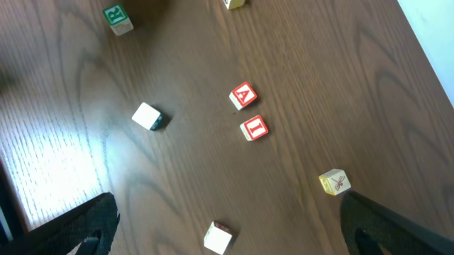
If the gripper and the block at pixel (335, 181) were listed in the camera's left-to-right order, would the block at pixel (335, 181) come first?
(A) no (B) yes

(A) no

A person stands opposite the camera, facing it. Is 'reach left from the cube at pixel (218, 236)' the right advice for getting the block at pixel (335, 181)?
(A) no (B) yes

(B) yes

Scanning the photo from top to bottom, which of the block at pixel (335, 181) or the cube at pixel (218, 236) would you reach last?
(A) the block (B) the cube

(B) the cube

